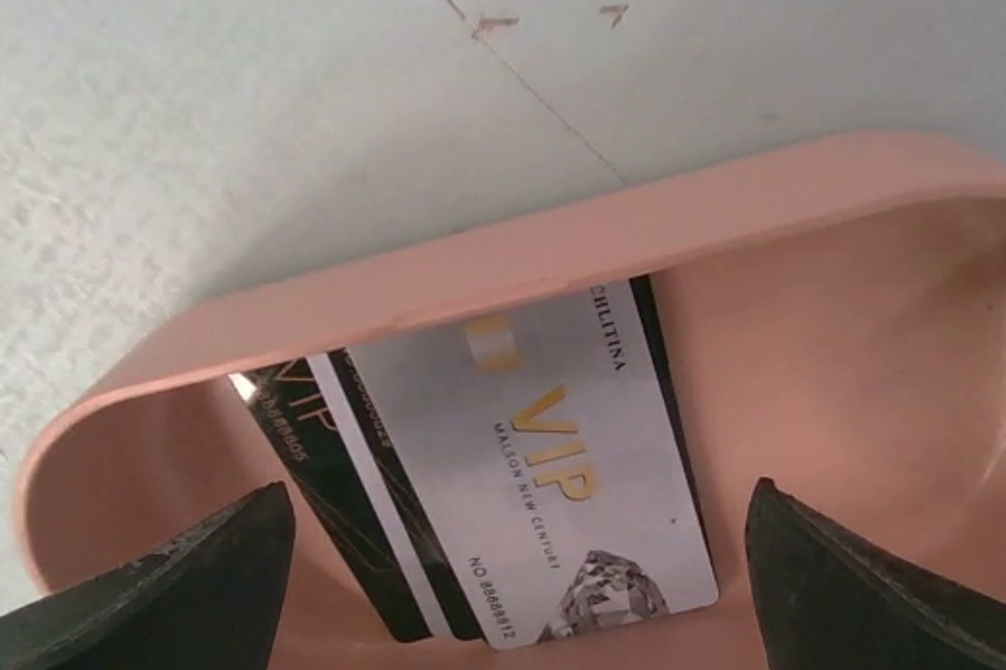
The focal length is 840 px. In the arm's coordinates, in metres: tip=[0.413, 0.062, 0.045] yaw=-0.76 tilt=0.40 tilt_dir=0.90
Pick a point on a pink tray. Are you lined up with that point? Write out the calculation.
Pink tray: pixel (918, 315)
Going straight down, the gripper lands at: (520, 444)
Gap right in the picture ≈ 0.075 m
Gap up in the picture ≈ 0.027 m
Picture right, in the arm's axes = (cos(yaw), sin(yaw)) = (cos(-0.76), sin(-0.76)) = (0.725, -0.689)
Picture up, in the arm's axes = (-sin(yaw), cos(yaw)) = (0.689, 0.725)
Move = gap right × picture right + gap up × picture up = 0.075 × (0.725, -0.689) + 0.027 × (0.689, 0.725) = (0.073, -0.032) m
Target = tip + move = (0.413, 0.062) + (0.073, -0.032) = (0.486, 0.030) m
Distance to move = √(0.073² + (-0.032)²) = 0.080 m
Lined up (within 0.02 m)? 0.080 ≥ 0.02, so no
